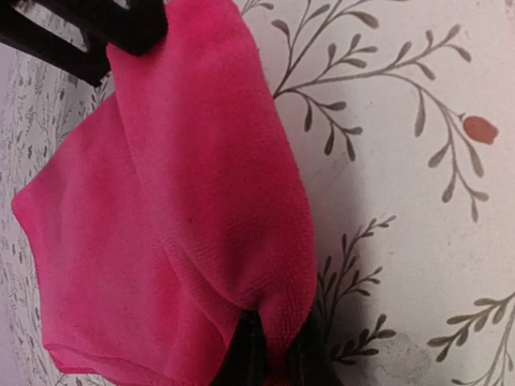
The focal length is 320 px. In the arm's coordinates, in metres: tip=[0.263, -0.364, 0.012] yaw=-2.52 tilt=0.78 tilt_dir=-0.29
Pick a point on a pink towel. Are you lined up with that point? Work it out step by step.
Pink towel: at (164, 219)
Spot straight below the gripper: (289, 310)
Error right in the image ≈ -0.025 m
Error up in the image ≈ 0.032 m
Image right, in the arm's axes = (cos(yaw), sin(yaw)) = (cos(-2.52), sin(-2.52)) = (-0.813, -0.582)
Image up, in the arm's axes = (-sin(yaw), cos(yaw)) = (0.582, -0.813)
Move = error right · image right + error up · image up = -0.025 · (-0.813, -0.582) + 0.032 · (0.582, -0.813) = (0.039, -0.011) m
New position = tip + move = (0.263, -0.364) + (0.039, -0.011) = (0.302, -0.375) m
Distance to move = √(0.039² + (-0.011)²) = 0.041 m
Lined up (within 0.02 m)? 0.041 ≥ 0.02, so no
